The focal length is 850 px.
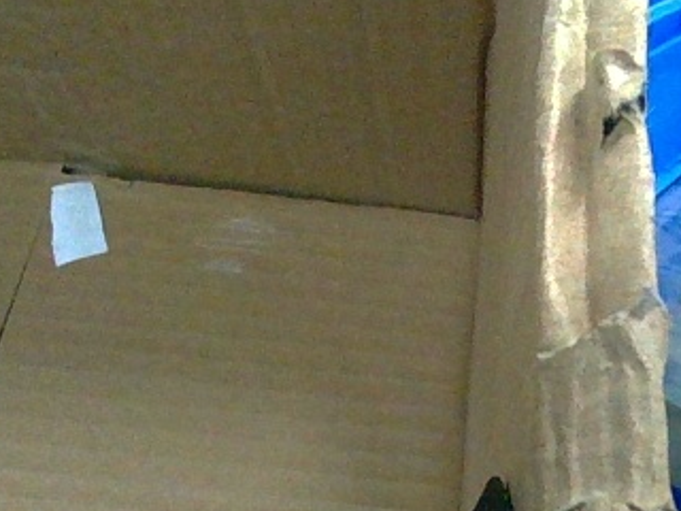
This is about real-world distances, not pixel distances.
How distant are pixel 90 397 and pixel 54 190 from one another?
0.269 feet

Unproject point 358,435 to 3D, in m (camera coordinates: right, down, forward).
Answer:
(0.006, 0.055, 0.259)

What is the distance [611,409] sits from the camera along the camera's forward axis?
66 mm

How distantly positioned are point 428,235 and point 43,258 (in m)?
0.130

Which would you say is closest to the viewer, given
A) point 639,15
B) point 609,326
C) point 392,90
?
point 609,326

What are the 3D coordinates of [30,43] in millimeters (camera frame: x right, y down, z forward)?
(-89, -62, 270)

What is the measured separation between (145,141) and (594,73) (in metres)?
0.234

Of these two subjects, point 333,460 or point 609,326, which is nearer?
point 609,326

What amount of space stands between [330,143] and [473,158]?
4.6 cm

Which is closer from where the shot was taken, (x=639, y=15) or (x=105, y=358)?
(x=639, y=15)

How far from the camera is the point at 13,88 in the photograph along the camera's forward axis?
0.953 ft

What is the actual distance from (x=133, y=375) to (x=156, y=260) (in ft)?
0.138

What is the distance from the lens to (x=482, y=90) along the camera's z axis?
0.241 meters

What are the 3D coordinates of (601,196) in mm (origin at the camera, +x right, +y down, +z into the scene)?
(24, -6, 78)

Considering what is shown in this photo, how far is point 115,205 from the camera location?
31.3cm

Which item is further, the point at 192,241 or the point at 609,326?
the point at 192,241

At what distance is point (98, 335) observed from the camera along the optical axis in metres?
0.288

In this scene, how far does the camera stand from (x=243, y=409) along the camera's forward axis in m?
0.268

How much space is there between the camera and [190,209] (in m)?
0.309

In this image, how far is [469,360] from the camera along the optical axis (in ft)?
0.871

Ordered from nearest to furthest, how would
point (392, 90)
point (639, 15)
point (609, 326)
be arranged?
point (609, 326) → point (639, 15) → point (392, 90)

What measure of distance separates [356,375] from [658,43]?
1.549ft

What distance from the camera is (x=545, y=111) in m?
0.087
